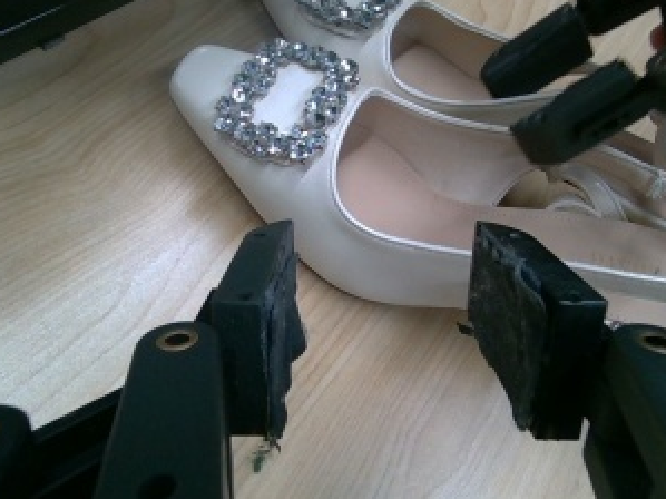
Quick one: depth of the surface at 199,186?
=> Its depth is about 7.7 in.
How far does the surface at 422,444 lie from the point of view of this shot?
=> 7.5 in from the camera.
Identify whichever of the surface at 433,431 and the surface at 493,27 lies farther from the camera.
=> The surface at 493,27 is further.
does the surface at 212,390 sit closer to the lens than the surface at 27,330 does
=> yes
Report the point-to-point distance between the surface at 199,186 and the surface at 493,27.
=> ~9.2 in
